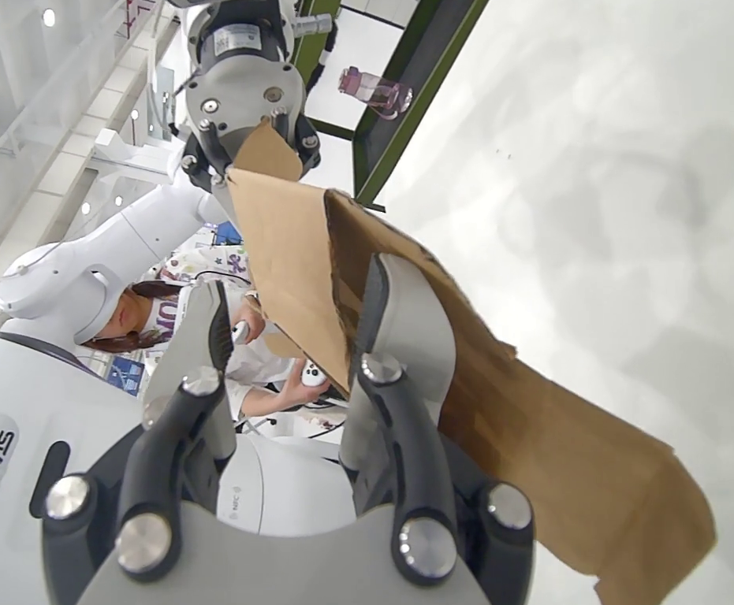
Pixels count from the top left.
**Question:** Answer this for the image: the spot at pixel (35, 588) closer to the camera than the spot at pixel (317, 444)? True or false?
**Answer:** true

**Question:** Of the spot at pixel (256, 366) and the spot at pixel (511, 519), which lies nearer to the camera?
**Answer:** the spot at pixel (511, 519)

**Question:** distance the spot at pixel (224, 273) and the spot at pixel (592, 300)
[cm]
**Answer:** 90.9 cm

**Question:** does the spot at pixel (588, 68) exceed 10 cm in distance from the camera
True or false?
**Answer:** true

